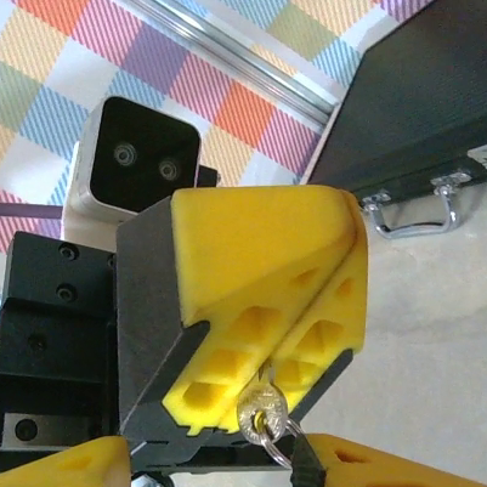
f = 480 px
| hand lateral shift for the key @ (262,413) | right by 0.012 metres |
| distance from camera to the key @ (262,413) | 0.111 metres |
